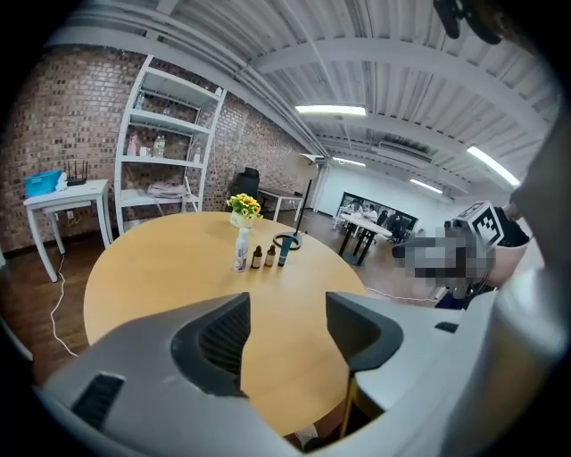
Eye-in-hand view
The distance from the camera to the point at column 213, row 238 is 53.4cm.
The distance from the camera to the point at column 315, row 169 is 49.9cm.
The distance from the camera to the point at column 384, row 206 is 475.9cm.
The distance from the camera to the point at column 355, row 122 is 226.0cm.
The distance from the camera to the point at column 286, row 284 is 40.7cm.
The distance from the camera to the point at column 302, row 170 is 54.2cm.
